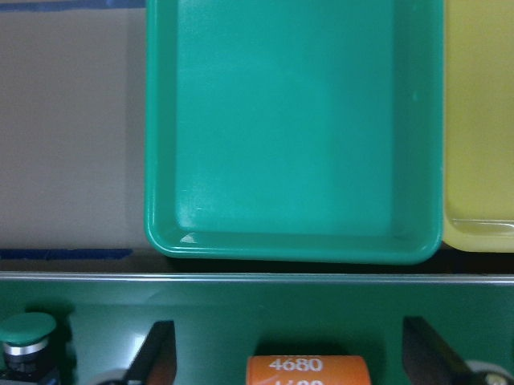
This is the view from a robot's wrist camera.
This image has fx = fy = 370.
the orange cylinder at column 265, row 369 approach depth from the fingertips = 8.0 cm
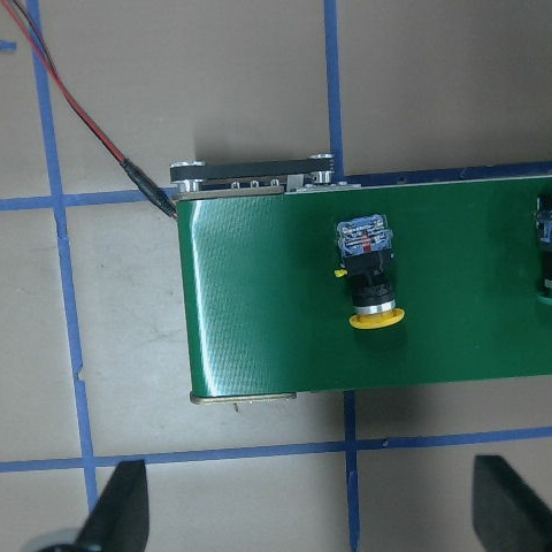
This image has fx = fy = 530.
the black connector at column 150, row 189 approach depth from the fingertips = 29.7 cm
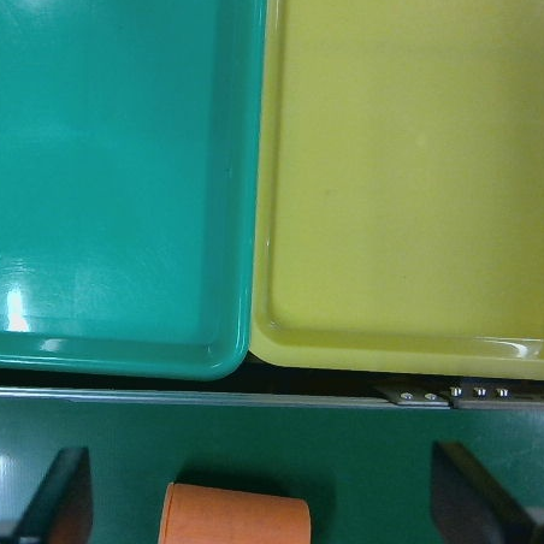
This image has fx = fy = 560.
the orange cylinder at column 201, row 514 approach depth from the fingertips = 13.6 cm
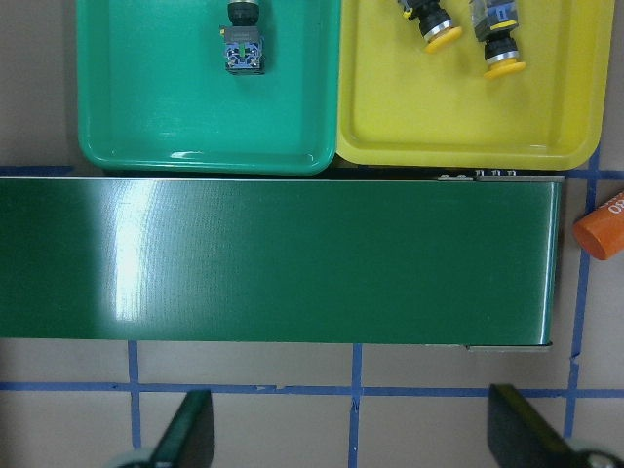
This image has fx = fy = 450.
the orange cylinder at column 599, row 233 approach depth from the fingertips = 29.2 cm
